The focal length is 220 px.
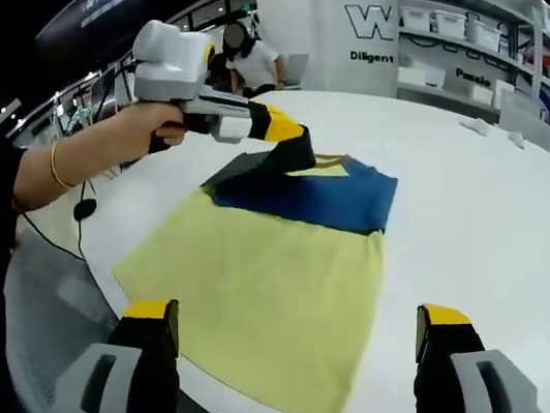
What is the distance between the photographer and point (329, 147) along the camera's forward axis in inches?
19.20

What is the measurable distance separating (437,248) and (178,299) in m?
0.349

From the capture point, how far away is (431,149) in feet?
1.436

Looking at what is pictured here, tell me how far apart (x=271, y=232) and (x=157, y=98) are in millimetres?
225

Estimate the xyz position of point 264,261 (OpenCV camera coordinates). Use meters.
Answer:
(-0.014, 0.070, 0.271)

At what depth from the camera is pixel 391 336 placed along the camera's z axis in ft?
0.550

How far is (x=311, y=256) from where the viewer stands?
26.6 cm

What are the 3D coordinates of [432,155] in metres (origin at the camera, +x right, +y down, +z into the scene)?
(0.377, -0.124, 0.415)

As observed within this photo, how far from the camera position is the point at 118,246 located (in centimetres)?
32.9

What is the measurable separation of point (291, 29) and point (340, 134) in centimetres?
227.6

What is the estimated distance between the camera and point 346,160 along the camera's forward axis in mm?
423

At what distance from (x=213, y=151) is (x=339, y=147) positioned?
13.01 inches

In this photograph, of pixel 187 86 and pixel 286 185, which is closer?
pixel 187 86

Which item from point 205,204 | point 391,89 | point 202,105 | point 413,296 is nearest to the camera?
point 202,105

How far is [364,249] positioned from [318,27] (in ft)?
9.069

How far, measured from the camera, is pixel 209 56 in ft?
0.540

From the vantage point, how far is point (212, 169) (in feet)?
1.593

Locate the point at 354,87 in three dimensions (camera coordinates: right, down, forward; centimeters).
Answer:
(94.1, -146.4, 225.9)

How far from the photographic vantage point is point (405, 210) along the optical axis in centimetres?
29.9

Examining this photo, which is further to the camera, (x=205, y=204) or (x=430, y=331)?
(x=205, y=204)

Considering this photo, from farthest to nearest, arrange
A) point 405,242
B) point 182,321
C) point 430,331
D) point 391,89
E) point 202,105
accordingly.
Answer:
point 391,89, point 405,242, point 182,321, point 202,105, point 430,331

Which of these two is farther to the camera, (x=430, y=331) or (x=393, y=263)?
(x=393, y=263)

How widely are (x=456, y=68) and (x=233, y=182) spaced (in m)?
2.744
